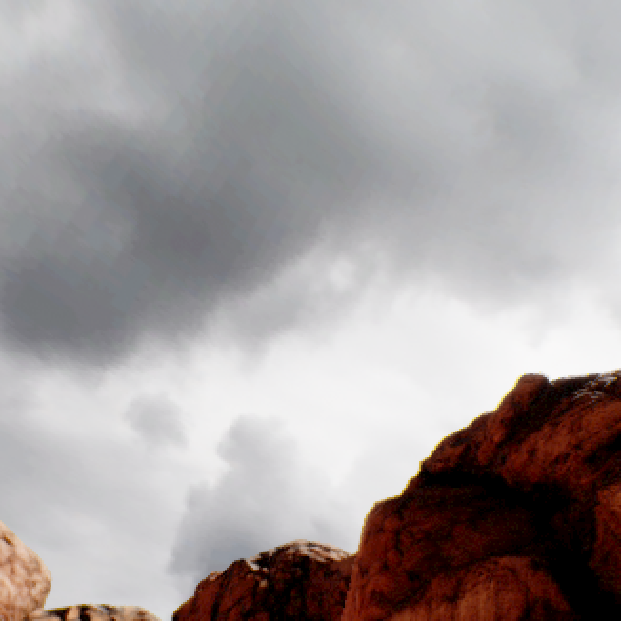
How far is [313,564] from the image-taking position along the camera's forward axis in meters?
36.0

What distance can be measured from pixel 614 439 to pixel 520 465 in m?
2.52

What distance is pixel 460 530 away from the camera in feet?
56.4

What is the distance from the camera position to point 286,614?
32.7 meters

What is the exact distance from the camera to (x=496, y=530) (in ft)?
55.7

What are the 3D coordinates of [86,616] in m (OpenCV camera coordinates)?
(-23.44, 32.23, 58.03)

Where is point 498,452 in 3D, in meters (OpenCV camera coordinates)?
(5.31, 4.24, 18.40)

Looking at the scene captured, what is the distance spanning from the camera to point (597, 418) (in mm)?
16265

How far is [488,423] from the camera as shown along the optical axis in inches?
743

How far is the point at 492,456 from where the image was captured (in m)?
18.5

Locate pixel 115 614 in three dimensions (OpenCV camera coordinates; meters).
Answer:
(-22.59, 35.38, 64.61)

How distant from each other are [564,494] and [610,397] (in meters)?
2.74

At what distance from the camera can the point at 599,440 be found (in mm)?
16138

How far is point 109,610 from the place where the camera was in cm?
6518
